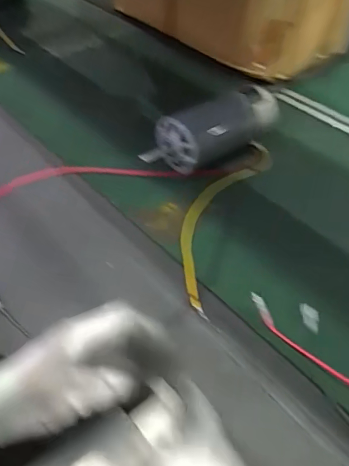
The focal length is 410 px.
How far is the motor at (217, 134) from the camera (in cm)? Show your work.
Edges: (138, 156), (278, 105)
Physical size: about 22.0 cm
Apparent size = sqrt((278 - 138)^2 + (156 - 105)^2) = 149 px
Depth = focal length * physical size / apparent size = 410 * 22.0 / 149 = 60.5 cm
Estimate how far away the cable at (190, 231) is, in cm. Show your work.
Edges: (247, 169), (197, 312)
Physical size: about 19.2 cm
Apparent size = sqrt((247 - 197)^2 + (312 - 169)^2) = 151 px
Depth = focal length * physical size / apparent size = 410 * 19.2 / 151 = 52.1 cm
